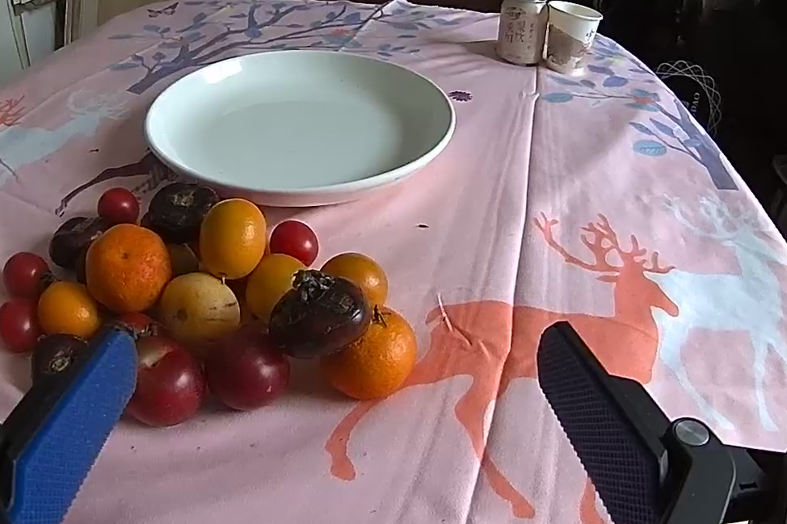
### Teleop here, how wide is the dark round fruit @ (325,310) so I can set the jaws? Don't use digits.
Thirty-seven millimetres.

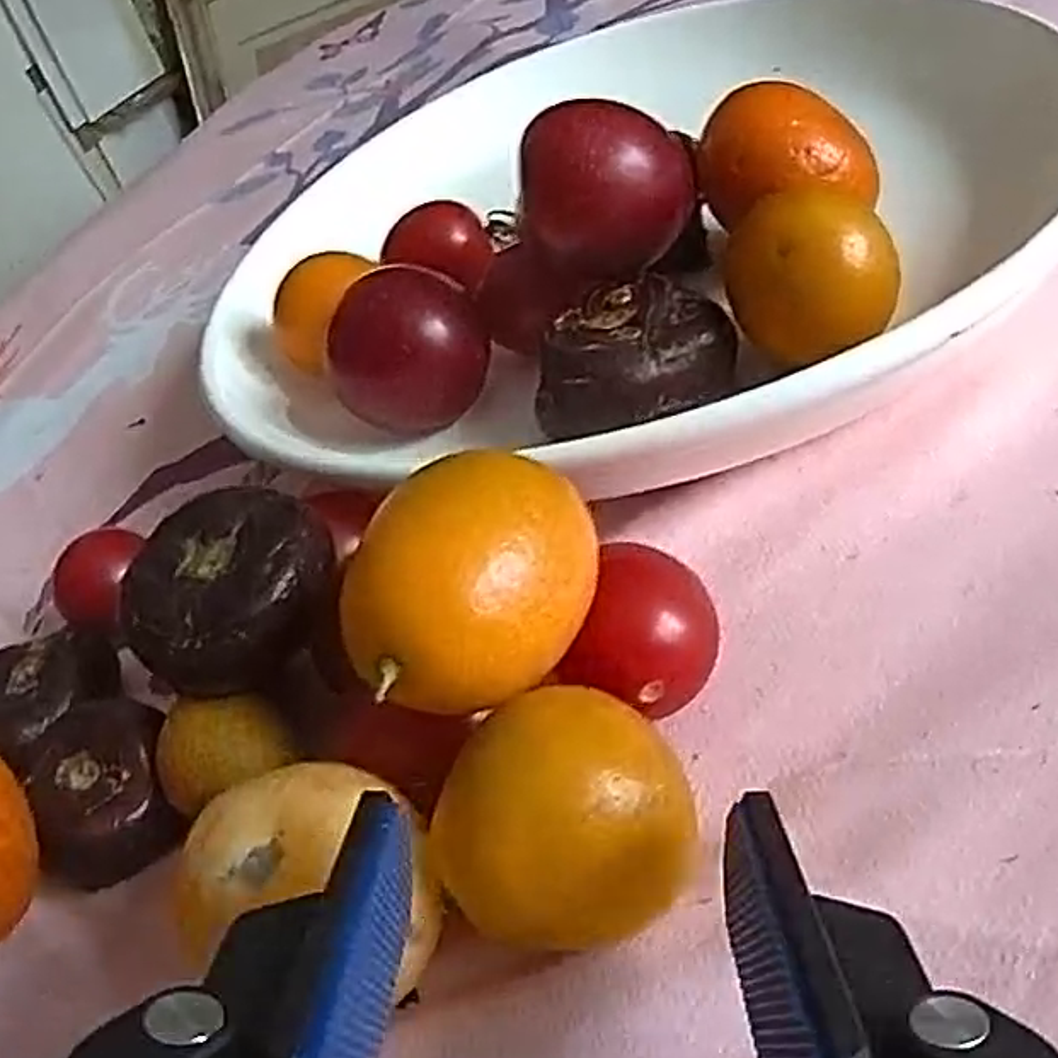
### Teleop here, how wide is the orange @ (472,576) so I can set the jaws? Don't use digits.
Thirty-three millimetres.

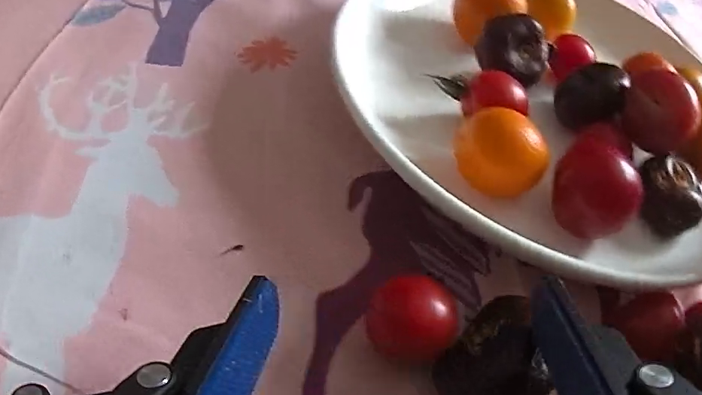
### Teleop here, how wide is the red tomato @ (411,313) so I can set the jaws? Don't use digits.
Twenty-nine millimetres.

